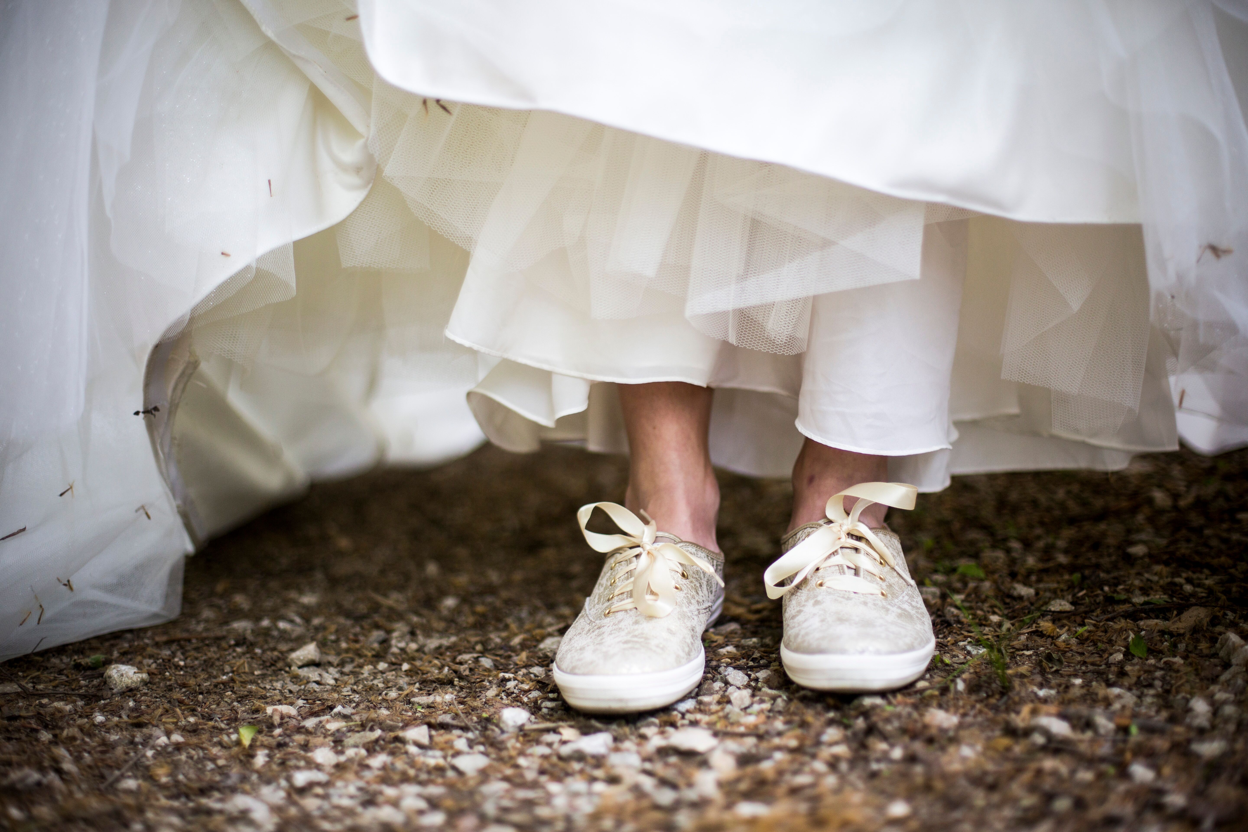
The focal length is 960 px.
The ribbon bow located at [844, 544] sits 0.651 m from the camera.
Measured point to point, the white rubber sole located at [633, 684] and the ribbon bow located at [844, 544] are 0.178 m apart.
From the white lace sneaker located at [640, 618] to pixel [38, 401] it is 0.427 m.
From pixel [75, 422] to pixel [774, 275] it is 0.480 m.
